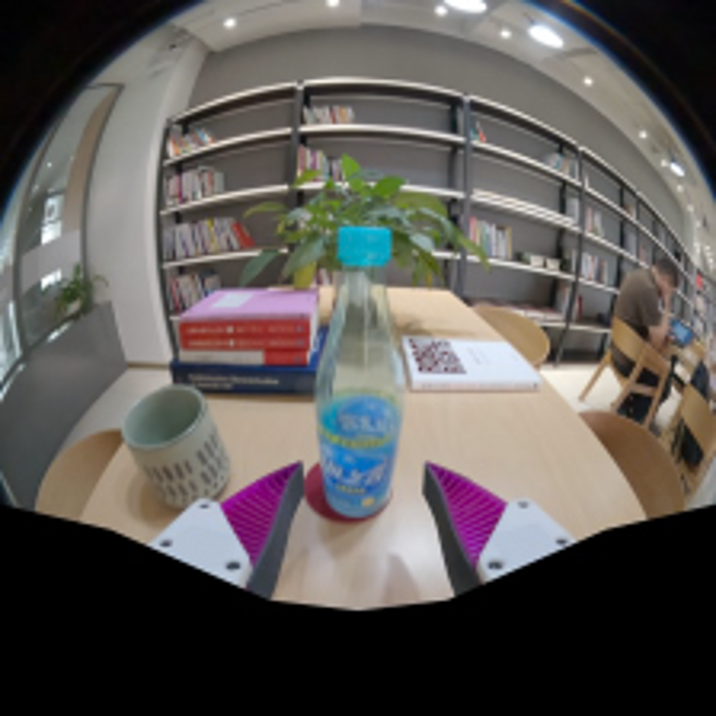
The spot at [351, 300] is 19.2 cm above the tabletop.
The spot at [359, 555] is 0.0 cm above the tabletop.
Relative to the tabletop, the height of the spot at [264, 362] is 5.2 cm.
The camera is 23.3 cm above the tabletop.
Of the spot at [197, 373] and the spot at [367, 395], the spot at [197, 373] is lower.
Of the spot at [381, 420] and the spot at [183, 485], the spot at [183, 485] is lower.
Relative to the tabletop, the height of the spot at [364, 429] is 11.7 cm.
